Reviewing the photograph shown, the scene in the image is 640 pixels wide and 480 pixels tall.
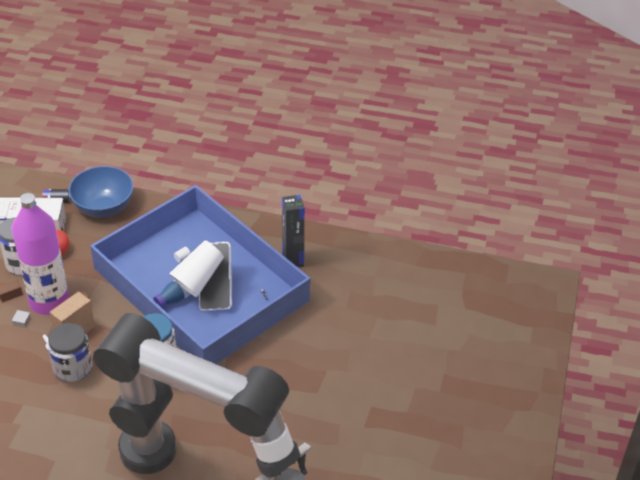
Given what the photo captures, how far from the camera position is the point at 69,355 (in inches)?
96.70

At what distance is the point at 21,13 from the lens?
4.893m

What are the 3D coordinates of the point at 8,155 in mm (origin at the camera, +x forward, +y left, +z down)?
(4285, 1107, -300)

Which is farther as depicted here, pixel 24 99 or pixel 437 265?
pixel 24 99

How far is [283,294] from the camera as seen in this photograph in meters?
2.599

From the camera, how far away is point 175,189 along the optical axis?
417.6 centimetres

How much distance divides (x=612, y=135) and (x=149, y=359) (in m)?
2.727

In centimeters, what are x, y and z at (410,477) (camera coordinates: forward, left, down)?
(236.6, -17.8, 46.6)

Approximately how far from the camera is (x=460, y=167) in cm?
428.2

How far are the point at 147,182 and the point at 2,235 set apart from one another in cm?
156.4

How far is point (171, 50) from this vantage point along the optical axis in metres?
4.735

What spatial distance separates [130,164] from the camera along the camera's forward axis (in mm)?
4263

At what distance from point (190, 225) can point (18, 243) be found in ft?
1.548

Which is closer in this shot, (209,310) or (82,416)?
(82,416)

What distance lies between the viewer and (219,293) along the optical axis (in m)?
2.650

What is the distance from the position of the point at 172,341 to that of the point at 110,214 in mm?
481

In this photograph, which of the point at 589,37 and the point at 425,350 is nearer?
the point at 425,350
